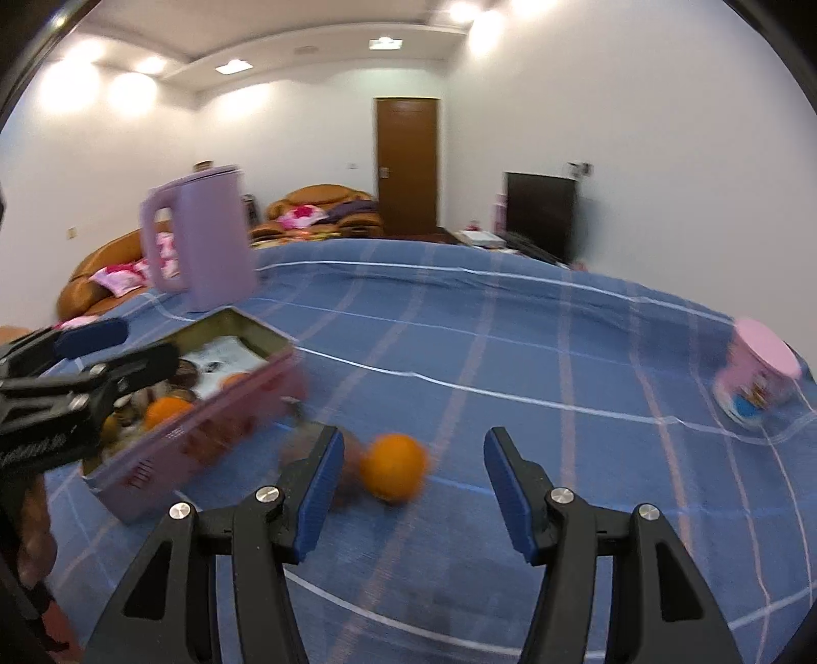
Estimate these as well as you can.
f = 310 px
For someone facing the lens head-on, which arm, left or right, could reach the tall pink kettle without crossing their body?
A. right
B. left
A. right
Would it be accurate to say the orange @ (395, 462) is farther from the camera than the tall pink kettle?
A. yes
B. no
B. no
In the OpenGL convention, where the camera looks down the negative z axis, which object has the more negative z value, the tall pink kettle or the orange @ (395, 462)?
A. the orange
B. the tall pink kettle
B. the tall pink kettle
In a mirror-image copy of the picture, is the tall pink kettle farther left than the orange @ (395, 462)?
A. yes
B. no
B. no
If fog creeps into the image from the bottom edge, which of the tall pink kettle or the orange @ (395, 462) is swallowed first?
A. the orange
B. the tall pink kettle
A. the orange
